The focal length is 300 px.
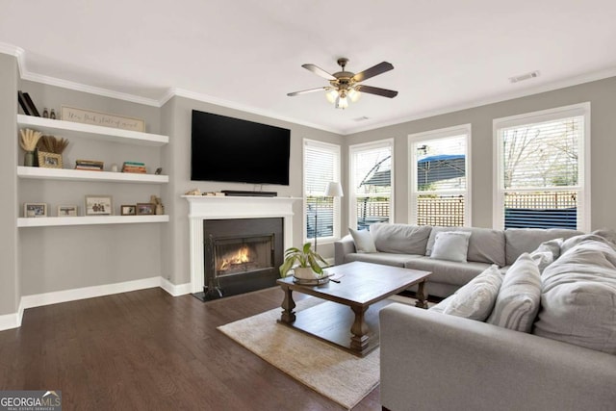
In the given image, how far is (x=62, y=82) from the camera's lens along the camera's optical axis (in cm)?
358

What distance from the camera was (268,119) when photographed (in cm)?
493

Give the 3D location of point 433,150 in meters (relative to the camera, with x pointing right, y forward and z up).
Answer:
(2.04, 4.95, 0.89)

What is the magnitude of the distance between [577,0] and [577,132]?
6.68ft

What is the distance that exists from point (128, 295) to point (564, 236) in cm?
532

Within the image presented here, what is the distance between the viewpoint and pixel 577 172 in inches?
145

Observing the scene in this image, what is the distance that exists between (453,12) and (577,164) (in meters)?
2.70

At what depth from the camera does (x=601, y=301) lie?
1.10 meters

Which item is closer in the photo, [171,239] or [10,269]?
[10,269]

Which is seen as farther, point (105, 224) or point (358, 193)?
point (358, 193)

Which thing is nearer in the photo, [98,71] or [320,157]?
[98,71]

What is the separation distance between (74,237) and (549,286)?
15.1ft

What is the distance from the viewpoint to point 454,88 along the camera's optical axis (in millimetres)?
3908

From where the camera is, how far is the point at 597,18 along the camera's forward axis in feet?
8.03

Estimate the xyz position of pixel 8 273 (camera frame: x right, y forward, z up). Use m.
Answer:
(-2.82, 2.86, -0.64)

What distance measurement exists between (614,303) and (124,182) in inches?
182

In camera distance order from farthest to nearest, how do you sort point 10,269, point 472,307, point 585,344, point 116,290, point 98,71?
point 116,290, point 98,71, point 10,269, point 472,307, point 585,344

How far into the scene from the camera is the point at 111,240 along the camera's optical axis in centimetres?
398

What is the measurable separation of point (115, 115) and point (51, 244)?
5.68ft

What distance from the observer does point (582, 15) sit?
2408 millimetres

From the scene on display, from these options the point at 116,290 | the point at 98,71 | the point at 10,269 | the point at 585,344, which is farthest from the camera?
the point at 116,290

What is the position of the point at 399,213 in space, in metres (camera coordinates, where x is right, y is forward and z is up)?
(1.60, 5.29, -0.13)

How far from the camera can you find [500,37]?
271cm
